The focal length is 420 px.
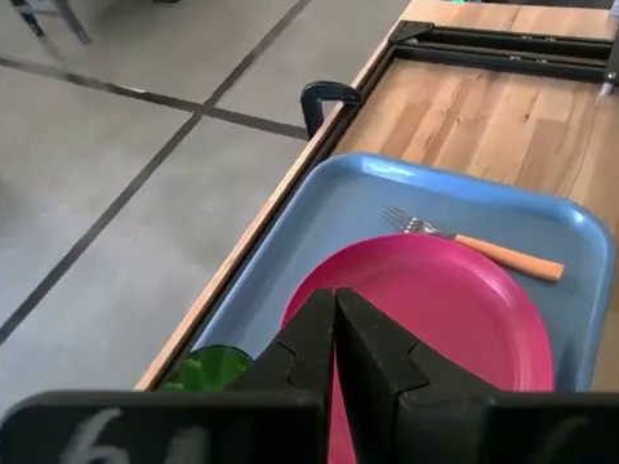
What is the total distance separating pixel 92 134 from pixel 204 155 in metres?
0.80

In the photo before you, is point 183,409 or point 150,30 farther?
point 150,30

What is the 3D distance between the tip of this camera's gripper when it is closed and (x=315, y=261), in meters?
0.40

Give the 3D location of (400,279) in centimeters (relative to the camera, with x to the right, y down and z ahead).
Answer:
(10.1, 5.2, 46.7)

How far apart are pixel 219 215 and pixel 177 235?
7.63 inches

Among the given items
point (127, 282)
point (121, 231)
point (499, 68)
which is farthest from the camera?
point (121, 231)

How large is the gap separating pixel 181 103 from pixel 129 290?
120.2cm

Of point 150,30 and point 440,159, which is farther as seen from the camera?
point 150,30

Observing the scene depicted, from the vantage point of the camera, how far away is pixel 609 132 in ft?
1.79

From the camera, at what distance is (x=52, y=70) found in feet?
9.51

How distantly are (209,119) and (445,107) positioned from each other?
1766 millimetres

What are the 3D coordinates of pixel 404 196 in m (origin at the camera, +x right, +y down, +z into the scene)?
(0.122, -0.046, 0.542)

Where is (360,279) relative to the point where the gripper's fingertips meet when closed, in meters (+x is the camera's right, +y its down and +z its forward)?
(0.050, 0.033, 0.362)

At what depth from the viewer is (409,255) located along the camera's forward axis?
469 millimetres

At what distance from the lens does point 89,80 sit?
2713 mm

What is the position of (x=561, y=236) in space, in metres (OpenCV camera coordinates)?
(0.279, 0.005, 0.468)

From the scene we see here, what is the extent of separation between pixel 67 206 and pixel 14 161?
64.6cm

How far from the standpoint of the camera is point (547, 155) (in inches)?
21.34

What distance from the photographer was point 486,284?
16.99 inches

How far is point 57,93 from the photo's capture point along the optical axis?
2.68 m

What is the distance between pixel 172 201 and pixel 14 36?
2795 millimetres

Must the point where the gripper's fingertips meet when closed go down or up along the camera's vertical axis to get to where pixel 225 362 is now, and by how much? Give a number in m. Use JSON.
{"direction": "down", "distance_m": 0.089}

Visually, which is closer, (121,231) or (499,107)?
(499,107)

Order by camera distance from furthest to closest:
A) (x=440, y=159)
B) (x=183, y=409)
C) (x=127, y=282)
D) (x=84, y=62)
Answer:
(x=84, y=62)
(x=127, y=282)
(x=440, y=159)
(x=183, y=409)

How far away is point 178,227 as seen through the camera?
175.2 centimetres

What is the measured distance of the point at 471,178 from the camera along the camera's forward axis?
0.51 m

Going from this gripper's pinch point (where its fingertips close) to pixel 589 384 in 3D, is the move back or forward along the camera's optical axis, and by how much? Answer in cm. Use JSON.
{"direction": "forward", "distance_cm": 25.6}
